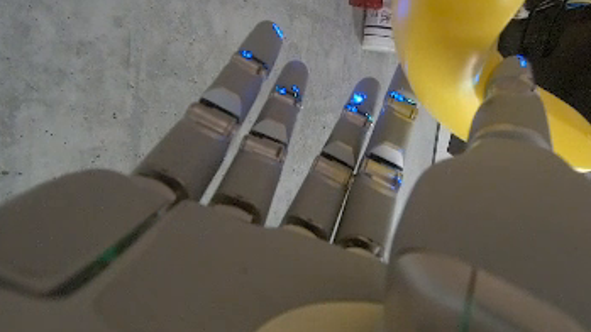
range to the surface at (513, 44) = 591 mm
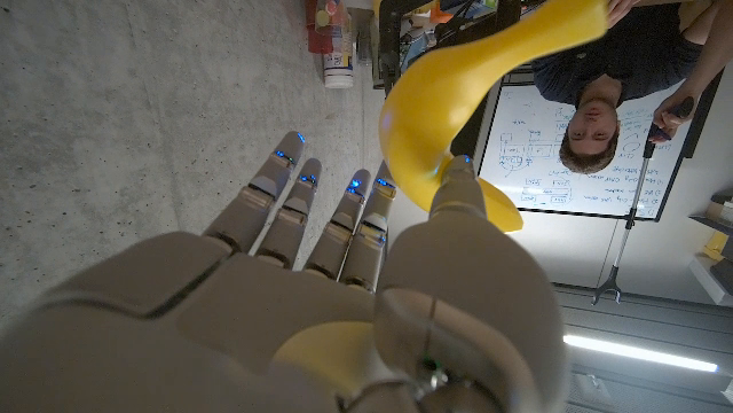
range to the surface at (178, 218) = 453 mm
